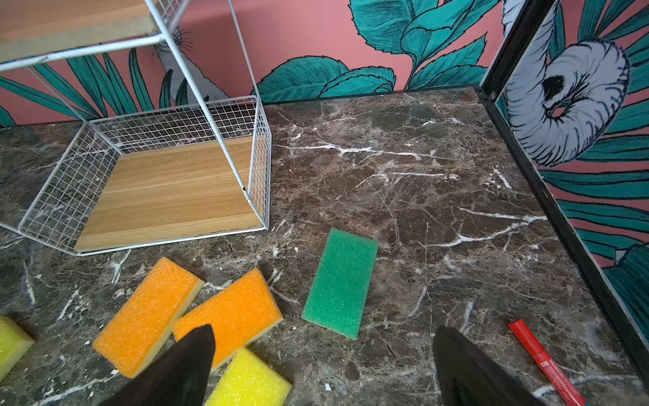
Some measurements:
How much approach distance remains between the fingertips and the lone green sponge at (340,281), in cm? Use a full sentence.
Along the tool axis, the lone green sponge at (340,281) sits beyond the tool tip by 15.6 centimeters.
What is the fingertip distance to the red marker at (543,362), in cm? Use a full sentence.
The Euclidean distance from the gripper fingertips to the red marker at (543,362) is 28.6 centimeters.
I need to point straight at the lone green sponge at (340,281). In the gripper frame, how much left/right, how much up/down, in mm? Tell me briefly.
It's 26 millimeters right and 116 millimeters down.
